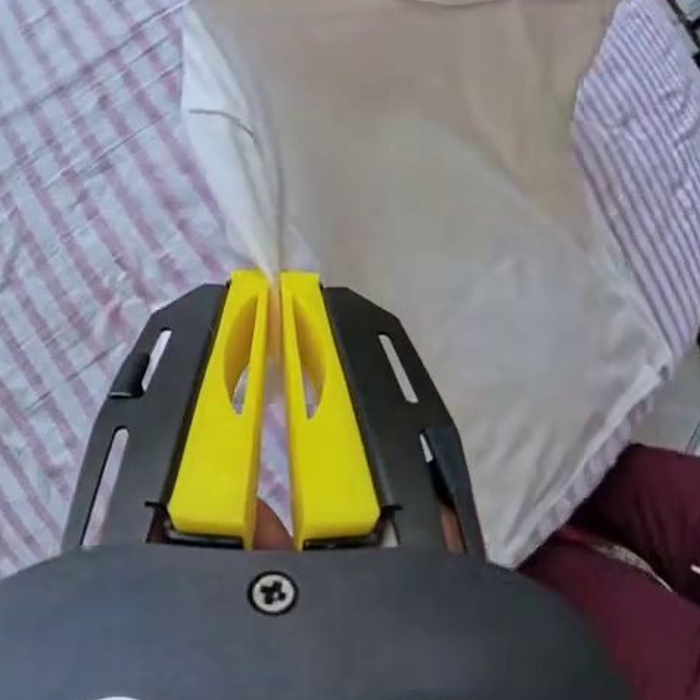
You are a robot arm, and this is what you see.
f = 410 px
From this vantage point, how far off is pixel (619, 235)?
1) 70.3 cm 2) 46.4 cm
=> 2
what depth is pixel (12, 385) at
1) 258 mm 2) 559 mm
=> 1
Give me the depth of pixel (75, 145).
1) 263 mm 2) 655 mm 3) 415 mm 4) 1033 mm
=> 1
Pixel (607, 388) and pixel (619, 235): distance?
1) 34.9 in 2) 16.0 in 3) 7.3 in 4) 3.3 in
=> 3
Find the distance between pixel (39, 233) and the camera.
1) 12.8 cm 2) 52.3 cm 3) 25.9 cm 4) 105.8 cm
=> 3
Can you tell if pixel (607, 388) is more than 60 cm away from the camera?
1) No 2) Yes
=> 1
